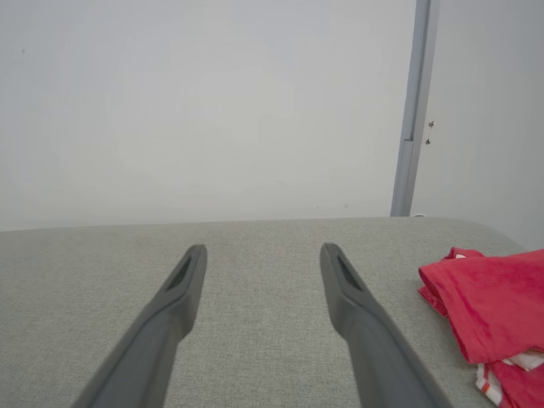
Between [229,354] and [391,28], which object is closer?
[229,354]

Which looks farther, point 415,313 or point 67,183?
point 67,183

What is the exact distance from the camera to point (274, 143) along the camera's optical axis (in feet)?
2.021

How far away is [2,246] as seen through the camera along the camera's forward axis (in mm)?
464

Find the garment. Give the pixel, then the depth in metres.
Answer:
[529,307], 0.235 metres

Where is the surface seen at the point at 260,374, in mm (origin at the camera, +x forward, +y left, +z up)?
(228, 9, -140)

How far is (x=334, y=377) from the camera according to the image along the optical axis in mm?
225

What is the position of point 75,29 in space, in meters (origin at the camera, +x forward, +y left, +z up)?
(0.509, 0.378, 0.338)

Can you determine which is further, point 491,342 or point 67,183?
point 67,183

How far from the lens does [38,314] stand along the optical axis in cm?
29.2

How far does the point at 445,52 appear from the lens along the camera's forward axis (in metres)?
0.594

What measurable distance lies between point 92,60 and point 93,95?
68mm

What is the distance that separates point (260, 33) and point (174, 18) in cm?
16.2

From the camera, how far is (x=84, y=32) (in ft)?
1.687

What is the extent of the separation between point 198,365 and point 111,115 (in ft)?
1.832

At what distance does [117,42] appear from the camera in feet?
1.734

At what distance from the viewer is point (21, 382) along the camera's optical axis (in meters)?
0.225

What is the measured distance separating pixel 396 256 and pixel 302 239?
12.5cm
